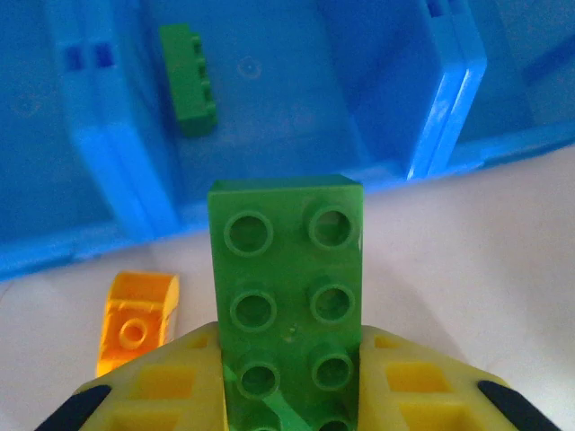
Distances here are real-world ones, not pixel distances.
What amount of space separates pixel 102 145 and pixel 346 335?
113 millimetres

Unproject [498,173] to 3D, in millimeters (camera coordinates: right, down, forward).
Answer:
(164, -32, 273)

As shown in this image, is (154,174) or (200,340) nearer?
(200,340)

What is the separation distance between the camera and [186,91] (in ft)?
0.711

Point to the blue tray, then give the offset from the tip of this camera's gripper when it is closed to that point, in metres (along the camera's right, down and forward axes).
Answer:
(440, 108), offset (0.072, -0.086, 0.074)

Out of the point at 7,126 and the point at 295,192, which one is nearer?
the point at 295,192

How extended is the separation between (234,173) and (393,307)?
14.5 centimetres

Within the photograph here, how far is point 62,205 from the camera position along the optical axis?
22.6 cm

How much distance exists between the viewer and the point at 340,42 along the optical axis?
0.248 meters

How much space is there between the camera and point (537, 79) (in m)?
0.272

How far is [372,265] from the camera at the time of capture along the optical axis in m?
0.250

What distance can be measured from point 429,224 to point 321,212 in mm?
214

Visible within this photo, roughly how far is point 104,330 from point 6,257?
59 mm

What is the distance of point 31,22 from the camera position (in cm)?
23.9

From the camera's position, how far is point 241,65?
256 mm

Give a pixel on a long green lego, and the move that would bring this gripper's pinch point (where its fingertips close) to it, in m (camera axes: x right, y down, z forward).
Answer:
(287,268), offset (-0.002, -0.024, -0.020)

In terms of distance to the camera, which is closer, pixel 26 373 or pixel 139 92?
pixel 139 92

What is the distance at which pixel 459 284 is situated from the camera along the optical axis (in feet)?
0.840

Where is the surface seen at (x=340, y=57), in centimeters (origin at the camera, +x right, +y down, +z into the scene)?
(3.8, -11.2, 25.1)
